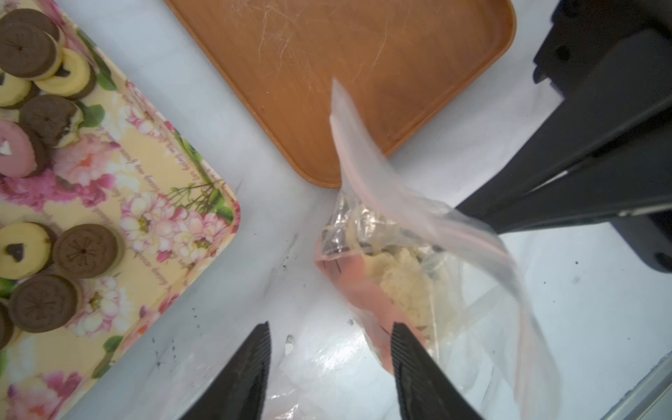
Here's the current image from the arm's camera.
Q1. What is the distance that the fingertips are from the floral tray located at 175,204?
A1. 0.131 m

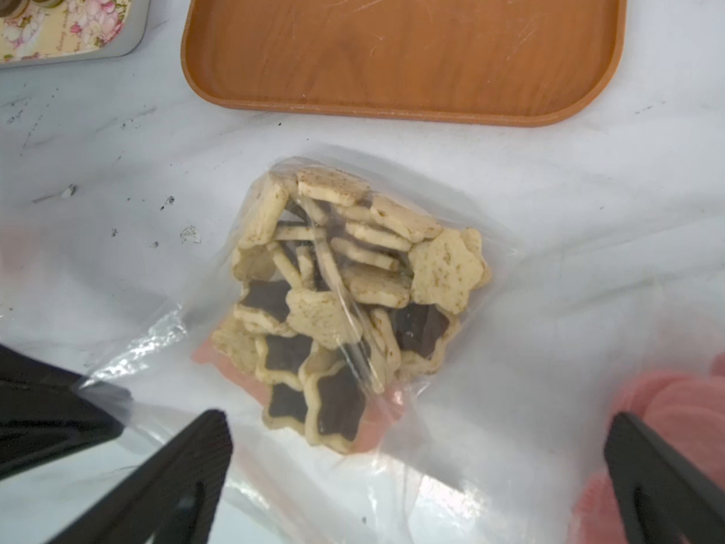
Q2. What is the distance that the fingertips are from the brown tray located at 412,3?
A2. 0.184 m

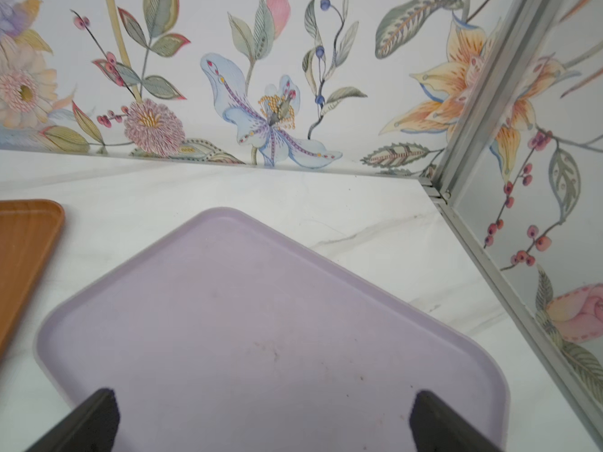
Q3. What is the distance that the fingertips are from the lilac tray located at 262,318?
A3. 0.166 m

